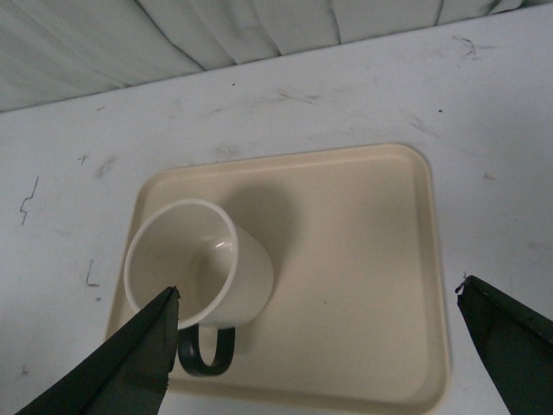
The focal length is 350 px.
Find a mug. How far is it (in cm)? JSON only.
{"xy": [188, 246], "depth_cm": 32.1}
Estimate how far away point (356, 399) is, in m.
0.253
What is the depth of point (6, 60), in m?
0.414
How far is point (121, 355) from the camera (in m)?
0.071
